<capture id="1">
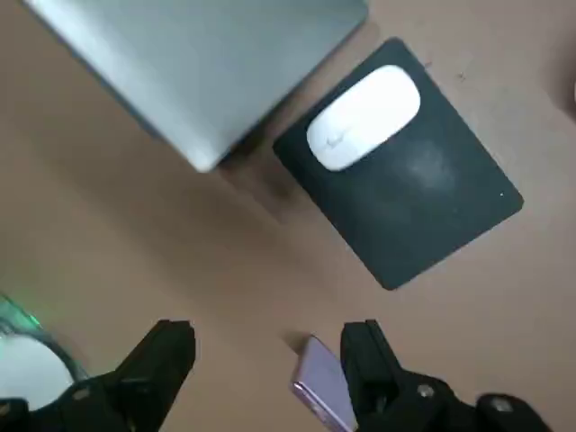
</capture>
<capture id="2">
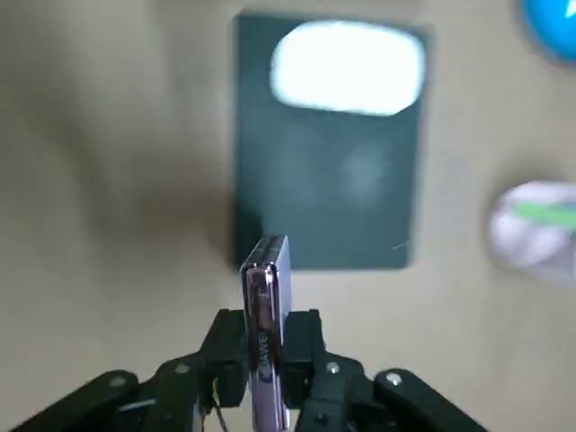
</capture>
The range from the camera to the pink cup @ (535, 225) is 30.0cm.
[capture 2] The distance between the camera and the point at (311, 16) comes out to 26.3cm.
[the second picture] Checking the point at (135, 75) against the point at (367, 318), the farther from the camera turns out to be the point at (367, 318).
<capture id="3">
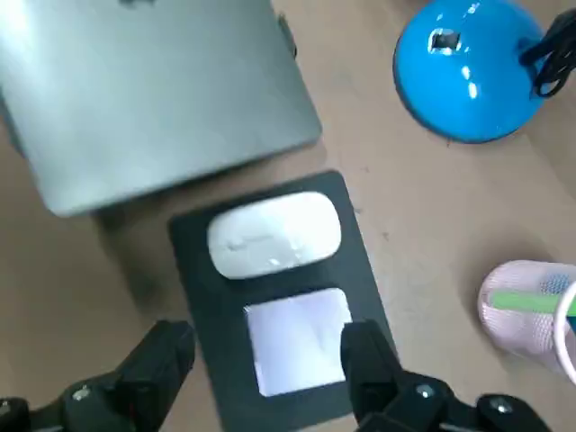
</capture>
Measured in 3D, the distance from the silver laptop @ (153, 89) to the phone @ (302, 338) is 22.6cm.
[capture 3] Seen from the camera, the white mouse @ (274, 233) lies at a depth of 28.5cm.
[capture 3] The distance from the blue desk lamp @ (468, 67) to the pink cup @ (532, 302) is 20.9cm.
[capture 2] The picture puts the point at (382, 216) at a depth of 29.5cm.
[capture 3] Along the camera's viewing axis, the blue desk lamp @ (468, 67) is 31.3cm out.
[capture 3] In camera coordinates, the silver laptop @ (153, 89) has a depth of 25.5cm.
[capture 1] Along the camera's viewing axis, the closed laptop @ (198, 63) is 29.8cm out.
